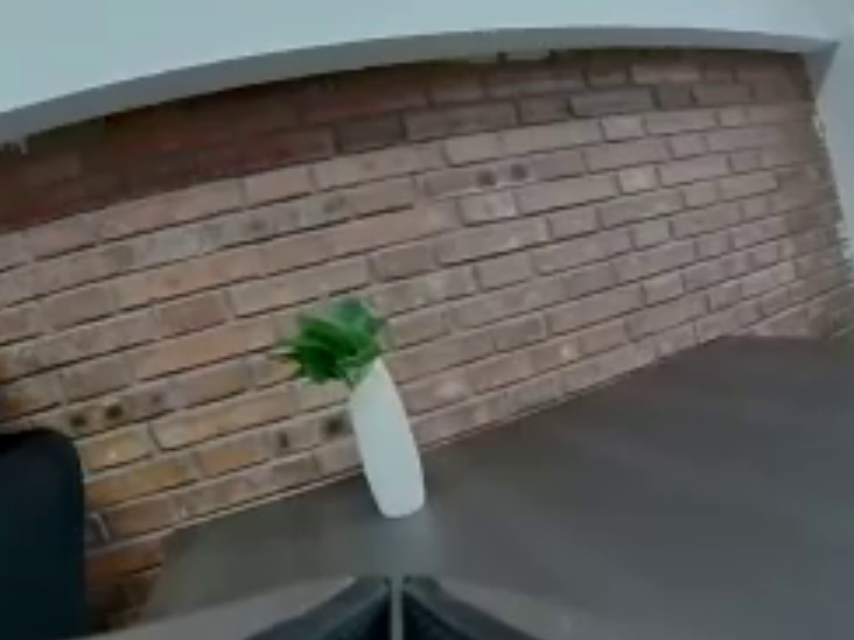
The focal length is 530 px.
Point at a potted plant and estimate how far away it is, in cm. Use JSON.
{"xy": [334, 344], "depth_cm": 63.5}
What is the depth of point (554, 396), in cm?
99.4
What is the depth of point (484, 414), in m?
0.957
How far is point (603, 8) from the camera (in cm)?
89.2
